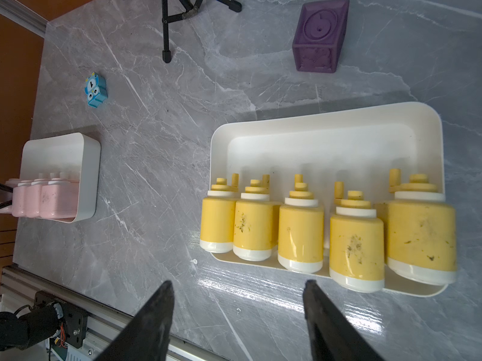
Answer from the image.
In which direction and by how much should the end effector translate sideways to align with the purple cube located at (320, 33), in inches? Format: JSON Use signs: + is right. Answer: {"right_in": 3.9}
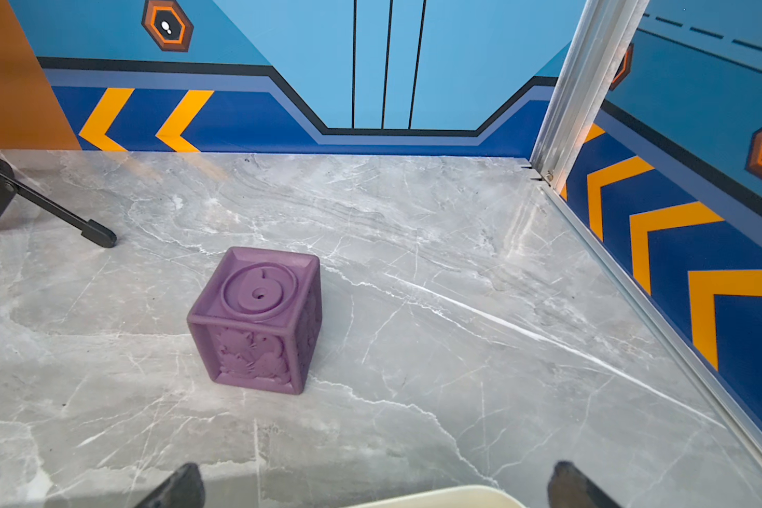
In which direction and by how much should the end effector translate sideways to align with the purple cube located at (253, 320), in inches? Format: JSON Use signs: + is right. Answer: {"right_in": -2.5}
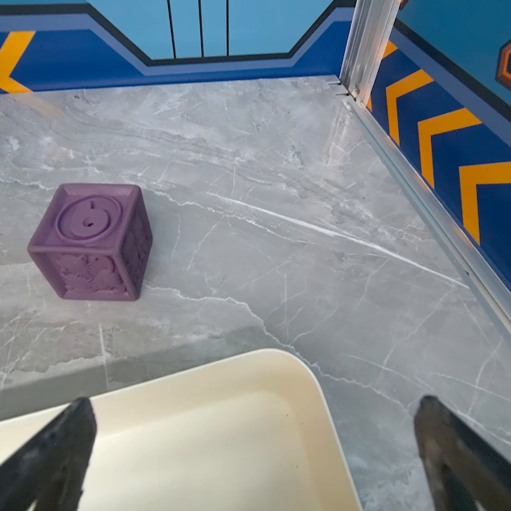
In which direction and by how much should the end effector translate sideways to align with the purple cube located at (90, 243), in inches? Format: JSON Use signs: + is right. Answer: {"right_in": -4.0}
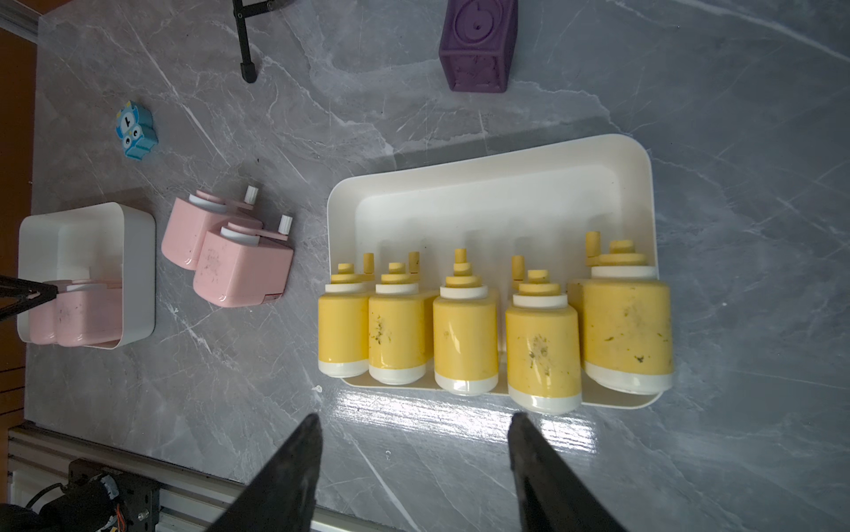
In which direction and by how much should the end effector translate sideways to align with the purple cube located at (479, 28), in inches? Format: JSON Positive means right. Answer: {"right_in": 2.0}
